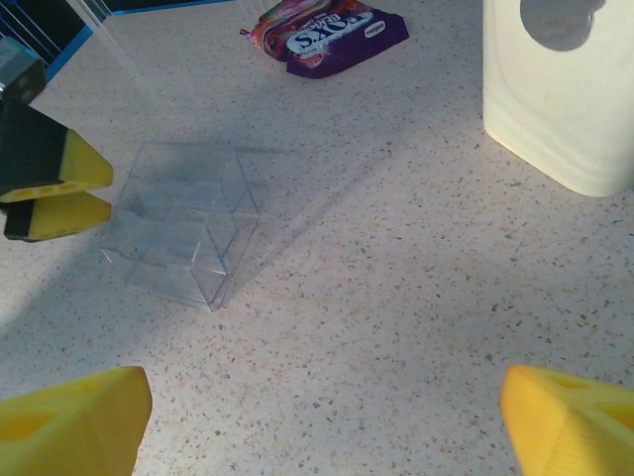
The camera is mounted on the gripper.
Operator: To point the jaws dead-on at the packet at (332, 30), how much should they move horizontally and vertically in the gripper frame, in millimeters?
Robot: right by 11 mm, up by 91 mm
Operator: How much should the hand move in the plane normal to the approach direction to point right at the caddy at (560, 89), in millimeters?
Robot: right by 135 mm, up by 53 mm
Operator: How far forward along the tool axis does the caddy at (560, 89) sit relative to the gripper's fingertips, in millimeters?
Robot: 166 mm
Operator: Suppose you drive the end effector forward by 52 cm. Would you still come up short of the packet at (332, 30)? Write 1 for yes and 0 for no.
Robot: 0
